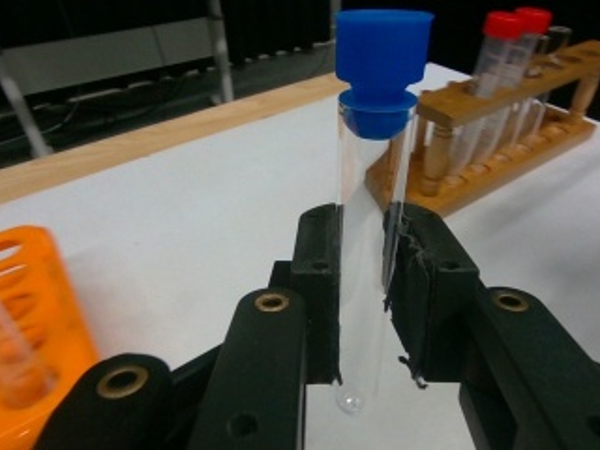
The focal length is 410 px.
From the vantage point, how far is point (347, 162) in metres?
0.068

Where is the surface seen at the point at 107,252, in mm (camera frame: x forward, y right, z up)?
(279, -127, -18)

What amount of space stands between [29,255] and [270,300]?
18.5 cm

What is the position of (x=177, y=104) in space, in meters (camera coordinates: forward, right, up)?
(1.923, -0.563, 0.559)

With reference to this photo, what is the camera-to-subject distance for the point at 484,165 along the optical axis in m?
0.322

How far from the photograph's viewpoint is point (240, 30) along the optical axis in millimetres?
2200

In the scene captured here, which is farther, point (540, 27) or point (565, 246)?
point (565, 246)

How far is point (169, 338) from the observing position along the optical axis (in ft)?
0.737

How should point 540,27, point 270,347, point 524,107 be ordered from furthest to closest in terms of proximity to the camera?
point 524,107 > point 540,27 > point 270,347

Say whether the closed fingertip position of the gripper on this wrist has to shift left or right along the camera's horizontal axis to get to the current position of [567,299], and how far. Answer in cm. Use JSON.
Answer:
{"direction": "right", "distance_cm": 14.5}

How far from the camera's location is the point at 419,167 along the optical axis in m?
0.320

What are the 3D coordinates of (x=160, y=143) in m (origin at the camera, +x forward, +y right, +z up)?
(0.431, -0.143, 0.084)

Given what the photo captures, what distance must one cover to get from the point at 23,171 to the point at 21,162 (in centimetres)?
141.3

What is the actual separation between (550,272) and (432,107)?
13.1 centimetres

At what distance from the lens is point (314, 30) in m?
2.464

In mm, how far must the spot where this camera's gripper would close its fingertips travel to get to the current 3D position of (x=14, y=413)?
134

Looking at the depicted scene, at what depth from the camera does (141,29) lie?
1542mm

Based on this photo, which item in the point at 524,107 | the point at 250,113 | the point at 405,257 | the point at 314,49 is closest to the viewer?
the point at 405,257

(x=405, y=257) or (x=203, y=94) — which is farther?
(x=203, y=94)

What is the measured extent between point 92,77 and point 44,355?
1.644 meters

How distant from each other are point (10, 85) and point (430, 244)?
65.52 inches

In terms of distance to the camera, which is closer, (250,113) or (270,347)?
(270,347)

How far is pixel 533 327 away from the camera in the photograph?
62 mm

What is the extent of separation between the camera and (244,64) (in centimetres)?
232.8

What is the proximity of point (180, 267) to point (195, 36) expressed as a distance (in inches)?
64.63

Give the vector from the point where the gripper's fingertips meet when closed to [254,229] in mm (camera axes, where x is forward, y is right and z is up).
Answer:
(180, -50, 4)

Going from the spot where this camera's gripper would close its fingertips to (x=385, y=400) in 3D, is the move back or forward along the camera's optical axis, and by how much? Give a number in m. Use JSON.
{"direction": "forward", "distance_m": 0.080}
